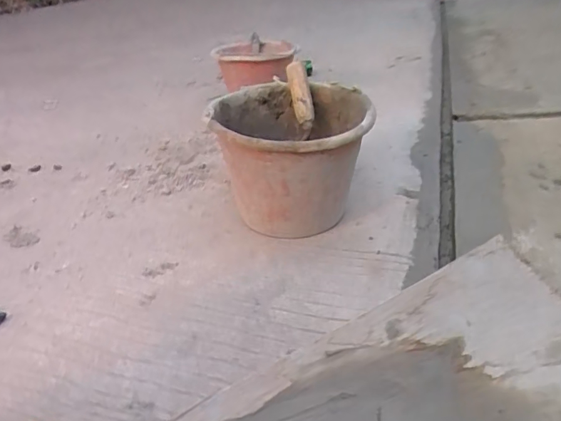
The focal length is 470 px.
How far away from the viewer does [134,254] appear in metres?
0.753

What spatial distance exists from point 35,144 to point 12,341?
705mm

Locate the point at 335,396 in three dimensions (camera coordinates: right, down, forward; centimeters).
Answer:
(3.1, 10.6, 26.6)

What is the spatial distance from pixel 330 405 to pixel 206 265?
48.7cm

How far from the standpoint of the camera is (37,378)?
54.0 cm

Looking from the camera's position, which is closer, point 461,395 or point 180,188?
point 461,395

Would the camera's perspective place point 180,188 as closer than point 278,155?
No

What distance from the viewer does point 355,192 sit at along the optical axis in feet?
2.920

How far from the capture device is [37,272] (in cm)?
72.3

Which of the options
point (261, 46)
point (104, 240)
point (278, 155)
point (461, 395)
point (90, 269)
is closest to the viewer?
point (461, 395)

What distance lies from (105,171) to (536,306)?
93.1 centimetres

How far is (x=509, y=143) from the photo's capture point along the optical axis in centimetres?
105.9

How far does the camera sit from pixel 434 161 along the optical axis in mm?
1043

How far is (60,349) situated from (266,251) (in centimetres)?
32.2

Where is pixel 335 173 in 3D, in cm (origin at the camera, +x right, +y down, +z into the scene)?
(8.2, -5.5, 69.8)

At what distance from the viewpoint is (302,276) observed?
2.234ft

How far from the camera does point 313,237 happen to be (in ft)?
2.539

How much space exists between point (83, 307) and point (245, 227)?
285 millimetres

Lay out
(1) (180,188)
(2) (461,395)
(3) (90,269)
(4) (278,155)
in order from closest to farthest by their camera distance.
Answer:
(2) (461,395) → (4) (278,155) → (3) (90,269) → (1) (180,188)

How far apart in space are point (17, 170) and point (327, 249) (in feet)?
2.398

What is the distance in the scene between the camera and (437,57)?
1.912 m

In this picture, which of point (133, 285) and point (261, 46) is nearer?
point (133, 285)

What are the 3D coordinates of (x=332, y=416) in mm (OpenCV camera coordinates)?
(29, 114, 259)
